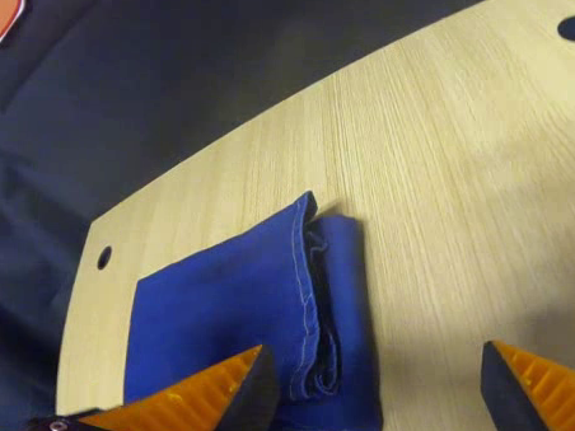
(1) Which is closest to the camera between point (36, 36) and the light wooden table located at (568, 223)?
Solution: light wooden table located at (568, 223)
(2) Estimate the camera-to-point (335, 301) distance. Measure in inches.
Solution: 10.4
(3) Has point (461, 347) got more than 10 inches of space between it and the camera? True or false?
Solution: False
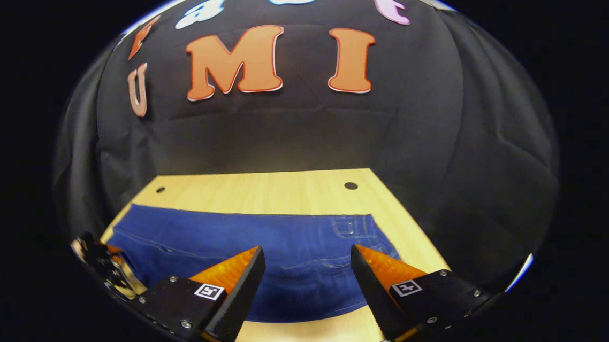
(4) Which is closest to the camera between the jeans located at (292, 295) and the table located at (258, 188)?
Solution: jeans
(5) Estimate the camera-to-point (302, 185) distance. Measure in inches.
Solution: 23.1
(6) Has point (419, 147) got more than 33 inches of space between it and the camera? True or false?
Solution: False
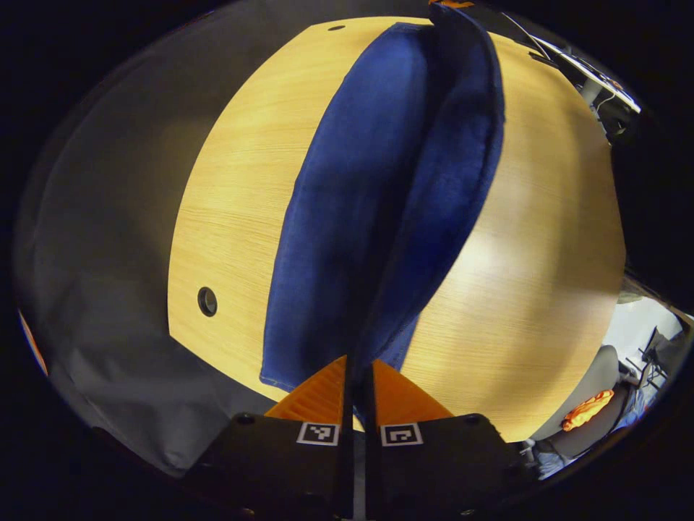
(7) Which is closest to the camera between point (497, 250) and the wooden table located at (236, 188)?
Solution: point (497, 250)
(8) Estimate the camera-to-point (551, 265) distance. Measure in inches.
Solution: 8.2
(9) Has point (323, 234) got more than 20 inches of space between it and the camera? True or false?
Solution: False
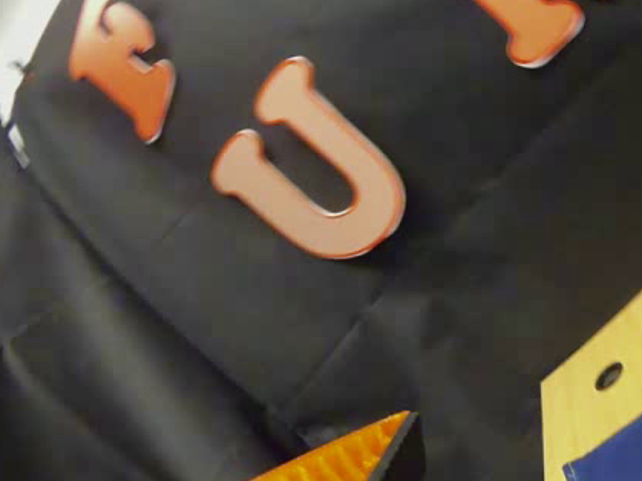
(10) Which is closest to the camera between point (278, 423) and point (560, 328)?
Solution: point (560, 328)
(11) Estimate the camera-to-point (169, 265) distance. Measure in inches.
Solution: 38.4
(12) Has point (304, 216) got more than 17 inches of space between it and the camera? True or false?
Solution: True
